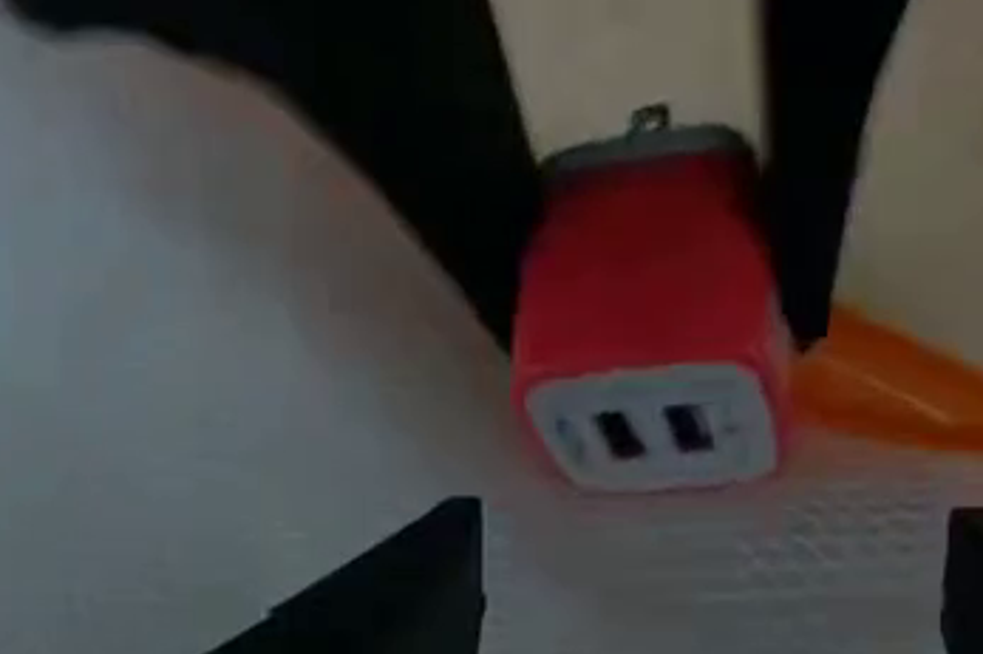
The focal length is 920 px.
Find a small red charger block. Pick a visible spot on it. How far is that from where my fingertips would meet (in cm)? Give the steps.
Where the fingertips would meet: at (692, 539), depth: about 11.0 cm
Small red charger block: at (652, 332), depth: about 11.0 cm
Forward = object depth - fingertip depth = 11.0 - 11.0 = 0.0 cm
Right of the fingertips: about -0.5 cm
Down from the fingertips: about -2.5 cm
Total distance = sqrt(forward^2 + right^2 + down^2) = sqrt(0.0^2 + (-0.5)^2 + (-2.5)^2) = 2.5 cm
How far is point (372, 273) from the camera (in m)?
0.159
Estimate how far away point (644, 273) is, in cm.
11.4
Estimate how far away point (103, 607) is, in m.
0.139
